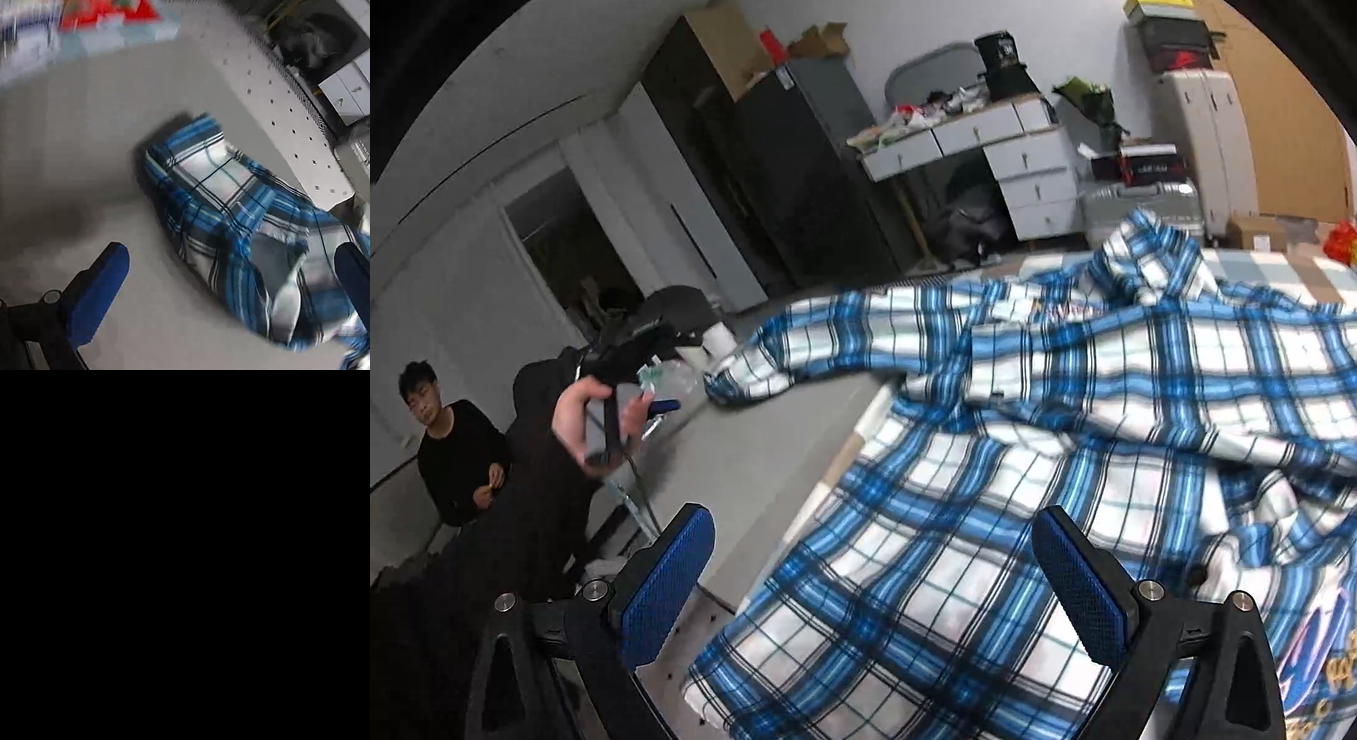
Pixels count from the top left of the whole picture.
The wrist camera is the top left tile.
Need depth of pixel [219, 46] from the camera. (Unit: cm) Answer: 101.9 centimeters.
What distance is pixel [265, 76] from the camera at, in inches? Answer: 43.5 inches.
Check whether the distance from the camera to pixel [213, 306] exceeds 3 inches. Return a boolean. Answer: True
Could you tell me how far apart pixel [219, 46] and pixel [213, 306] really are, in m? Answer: 1.158 meters.
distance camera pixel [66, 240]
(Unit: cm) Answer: 12.2 centimeters.
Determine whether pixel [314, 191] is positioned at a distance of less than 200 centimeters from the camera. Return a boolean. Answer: True
